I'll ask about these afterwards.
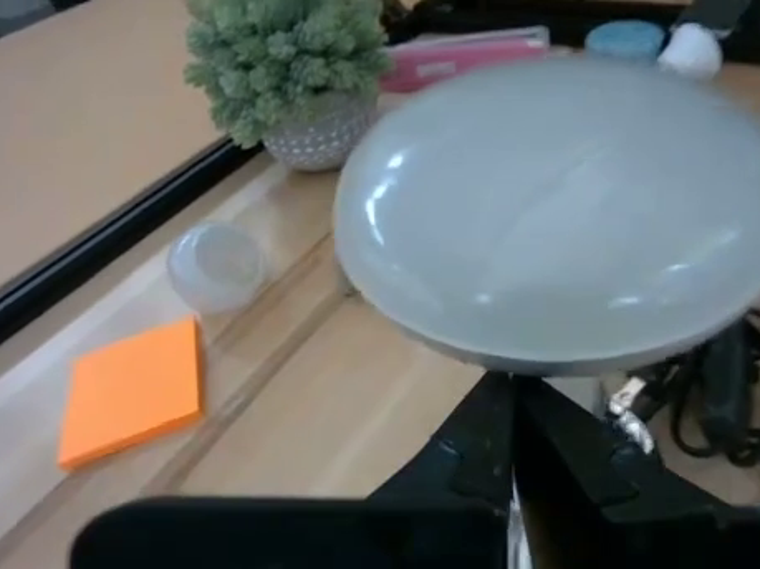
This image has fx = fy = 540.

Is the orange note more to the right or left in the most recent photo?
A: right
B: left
B

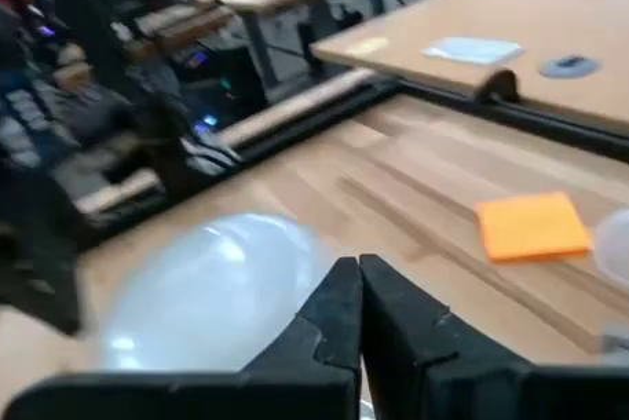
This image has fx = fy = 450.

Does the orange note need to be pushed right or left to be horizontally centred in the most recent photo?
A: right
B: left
B

